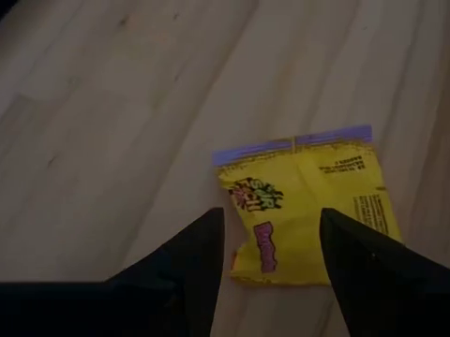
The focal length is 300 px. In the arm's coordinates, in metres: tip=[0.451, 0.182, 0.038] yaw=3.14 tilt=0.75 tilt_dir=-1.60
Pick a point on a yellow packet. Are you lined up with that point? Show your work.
Yellow packet: at (307, 215)
Spot straight below the gripper: (270, 235)
Gap right in the picture ≈ 0.016 m
Gap up in the picture ≈ 0.008 m
Picture right, in the arm's axes = (cos(yaw), sin(yaw)) = (cos(3.14), sin(3.14)) = (-1.000, 0.002)
Picture up, in the arm's axes = (-sin(yaw), cos(yaw)) = (-0.002, -1.000)
Move = gap right * picture right + gap up * picture up = 0.016 * (-1.000, 0.002) + 0.008 * (-0.002, -1.000) = (-0.016, -0.008) m
New position = tip + move = (0.451, 0.182) + (-0.016, -0.008) = (0.435, 0.174) m
Length of the move = sqrt((-0.016)^2 + (-0.008)^2) = 0.018 m
Lined up (within 0.02 m)? 0.018 < 0.02, so yes
